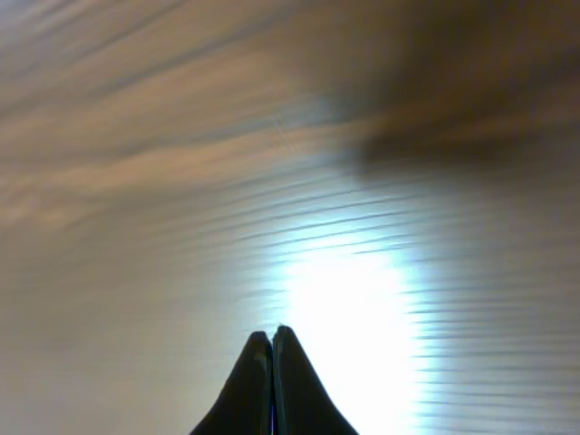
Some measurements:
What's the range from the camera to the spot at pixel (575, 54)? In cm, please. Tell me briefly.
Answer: The estimated depth of the spot at pixel (575, 54) from the camera is 10.4 cm.
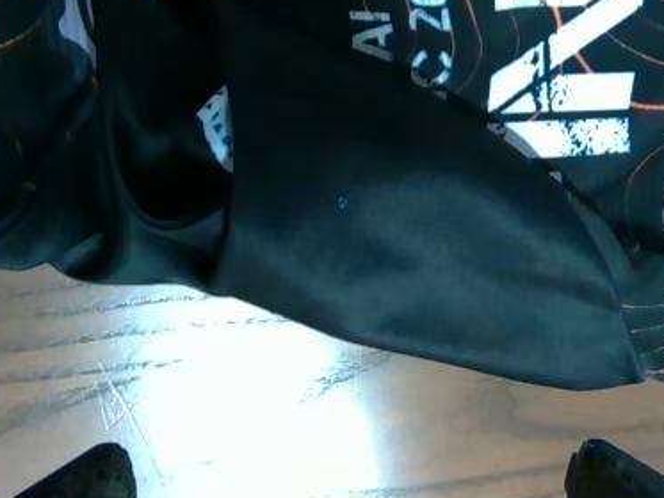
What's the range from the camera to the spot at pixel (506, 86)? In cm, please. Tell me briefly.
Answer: The estimated depth of the spot at pixel (506, 86) from the camera is 17.0 cm.
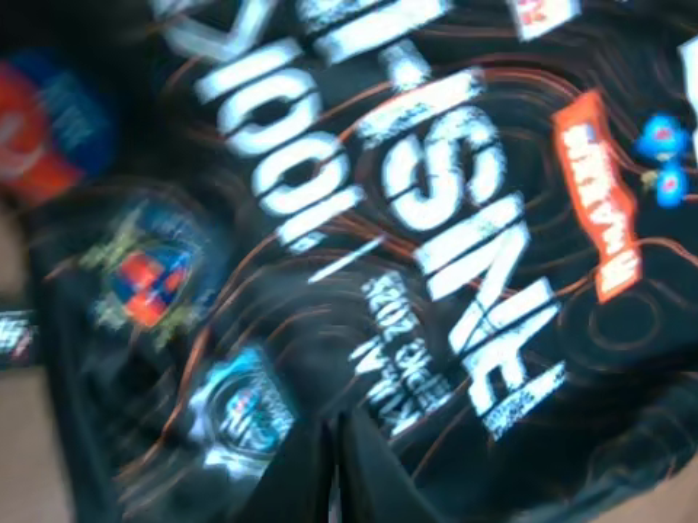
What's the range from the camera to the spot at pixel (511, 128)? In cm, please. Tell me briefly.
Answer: The estimated depth of the spot at pixel (511, 128) from the camera is 20.0 cm.
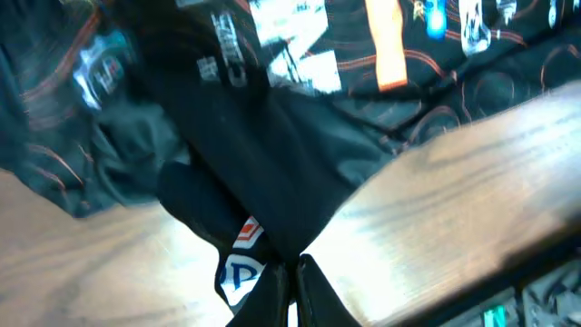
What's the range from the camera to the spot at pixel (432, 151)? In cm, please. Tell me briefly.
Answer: The estimated depth of the spot at pixel (432, 151) from the camera is 25.7 cm.
